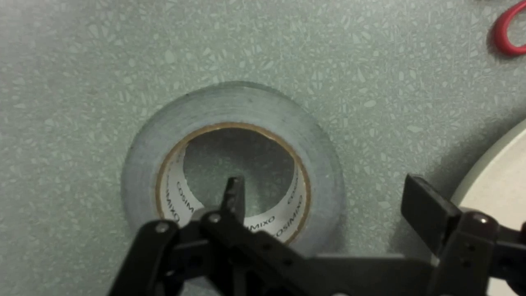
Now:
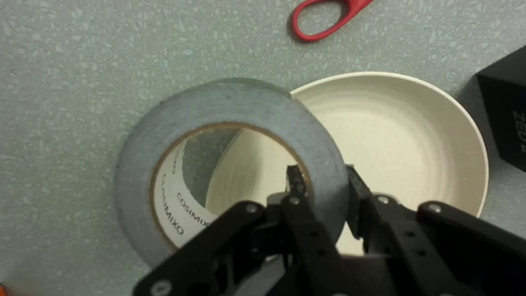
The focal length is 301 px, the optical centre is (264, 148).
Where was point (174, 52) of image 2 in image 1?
[354, 108]
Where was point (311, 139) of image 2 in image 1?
moved
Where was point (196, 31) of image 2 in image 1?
[378, 78]
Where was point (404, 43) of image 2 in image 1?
out of view
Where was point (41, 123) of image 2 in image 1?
hidden
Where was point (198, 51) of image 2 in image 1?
[382, 99]
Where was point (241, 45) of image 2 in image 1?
[433, 80]
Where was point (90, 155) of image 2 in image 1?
hidden
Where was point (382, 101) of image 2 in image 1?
out of view
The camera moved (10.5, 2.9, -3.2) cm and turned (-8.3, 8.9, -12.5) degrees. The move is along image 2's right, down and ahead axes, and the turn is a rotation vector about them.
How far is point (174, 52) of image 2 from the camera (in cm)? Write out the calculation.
Same point in image 1: (354, 108)
Lens distortion: small
With the camera's turn undone = (354, 108) rotated by (8.3, -8.9, 12.5) degrees = (318, 80)
Disparity in x = 318 - 174 = 144 px
Pixels from centre = 318 - 264 = 54 px
Depth = (focal length * move right - pixels from centre * move ahead) / disparity = (301 * 10.5 - 54 * (-3.2)) / 144 = (3160.5 - (-172.8)) / 144 = 3333.3 / 144 = 23.1 cm
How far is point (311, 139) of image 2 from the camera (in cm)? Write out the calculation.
Same point in image 1: it moved, so can't triangulate
Depth ~ 14.3 cm
